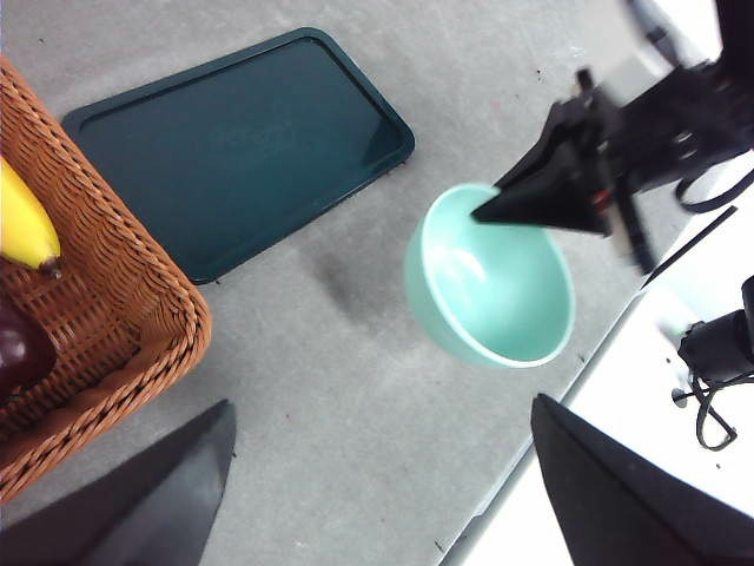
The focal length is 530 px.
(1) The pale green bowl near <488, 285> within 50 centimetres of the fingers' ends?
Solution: yes
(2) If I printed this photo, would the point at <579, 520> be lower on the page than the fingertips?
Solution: yes
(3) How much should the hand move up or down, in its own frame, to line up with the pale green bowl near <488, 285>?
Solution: down 7.7 centimetres
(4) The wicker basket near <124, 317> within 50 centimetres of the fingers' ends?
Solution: yes
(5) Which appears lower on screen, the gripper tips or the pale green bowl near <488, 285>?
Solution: the gripper tips
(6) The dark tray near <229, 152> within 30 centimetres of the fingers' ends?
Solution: no
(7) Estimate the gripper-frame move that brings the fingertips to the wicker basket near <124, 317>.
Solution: left 17.1 centimetres, down 7.2 centimetres, forward 21.4 centimetres
